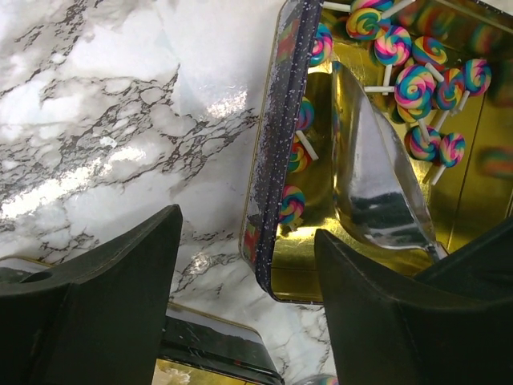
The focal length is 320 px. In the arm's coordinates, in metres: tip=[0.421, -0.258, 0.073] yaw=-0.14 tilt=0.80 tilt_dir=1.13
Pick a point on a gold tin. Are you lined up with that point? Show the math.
Gold tin: at (469, 200)
Where the gripper would land if lowered straight down: (225, 216)
Offset right in the picture ≈ 0.192 m
Offset up in the picture ≈ 0.003 m
Picture right, in the arm's axes = (cos(yaw), sin(yaw)) = (cos(-0.14), sin(-0.14)) = (0.990, -0.140)
Picture up, in the arm's axes = (-sin(yaw), cos(yaw)) = (0.140, 0.990)
Move = offset right · picture right + offset up · picture up = 0.192 · (0.990, -0.140) + 0.003 · (0.140, 0.990) = (0.191, -0.024) m
New position = tip + move = (0.421, -0.258) + (0.191, -0.024) = (0.612, -0.282) m
Distance to move = √(0.191² + (-0.024)²) = 0.193 m
Lined up (within 0.02 m)? 0.193 ≥ 0.02, so no
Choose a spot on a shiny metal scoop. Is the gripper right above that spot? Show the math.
Shiny metal scoop: at (380, 204)
Where the gripper would land if lowered straight down: (225, 216)
Offset right in the picture ≈ 0.066 m
Offset up in the picture ≈ 0.014 m
Picture right, in the arm's axes = (cos(yaw), sin(yaw)) = (cos(-0.14), sin(-0.14)) = (0.990, -0.140)
Picture up, in the arm's axes = (-sin(yaw), cos(yaw)) = (0.140, 0.990)
Move = offset right · picture right + offset up · picture up = 0.066 · (0.990, -0.140) + 0.014 · (0.140, 0.990) = (0.067, 0.005) m
New position = tip + move = (0.421, -0.258) + (0.067, 0.005) = (0.488, -0.253) m
Distance to move = √(0.067² + 0.005²) = 0.067 m
Lined up (within 0.02 m)? 0.067 ≥ 0.02, so no
